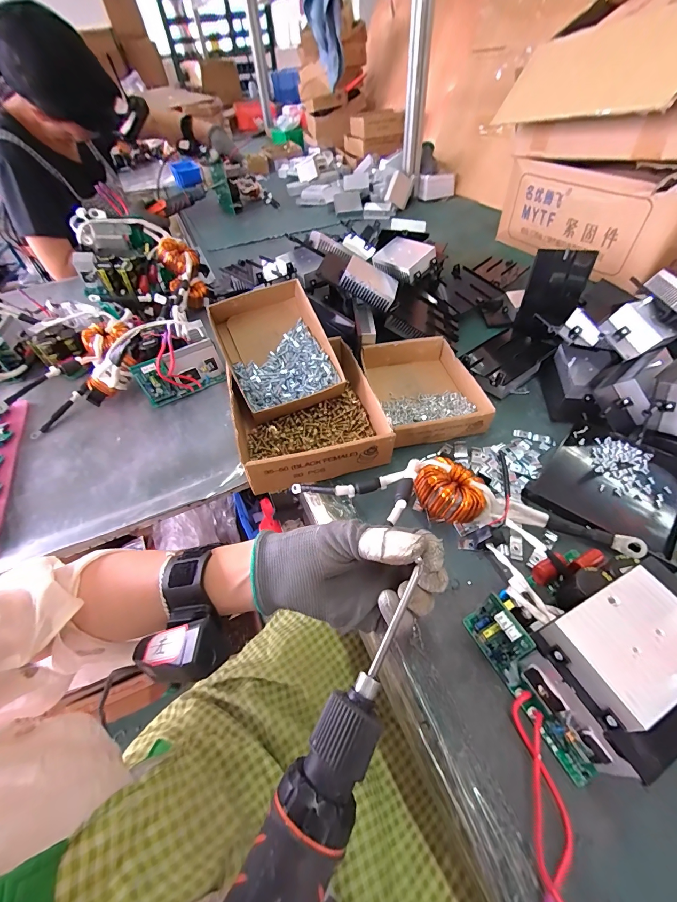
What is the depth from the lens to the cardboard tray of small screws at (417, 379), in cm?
48.3
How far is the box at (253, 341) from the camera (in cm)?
47.5
